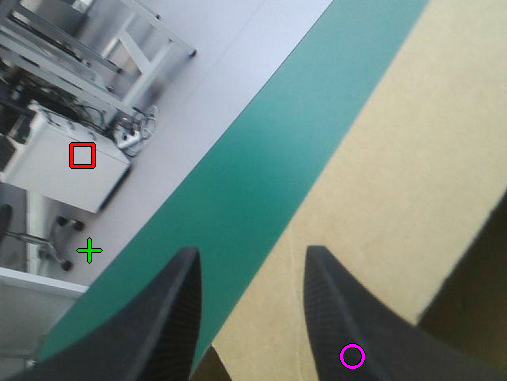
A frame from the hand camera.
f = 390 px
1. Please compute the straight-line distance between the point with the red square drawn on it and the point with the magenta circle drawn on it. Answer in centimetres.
172.8 centimetres
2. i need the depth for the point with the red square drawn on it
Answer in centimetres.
163.9 centimetres
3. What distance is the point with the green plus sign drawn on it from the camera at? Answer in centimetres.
159.8 centimetres
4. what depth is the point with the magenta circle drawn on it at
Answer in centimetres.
7.0 centimetres
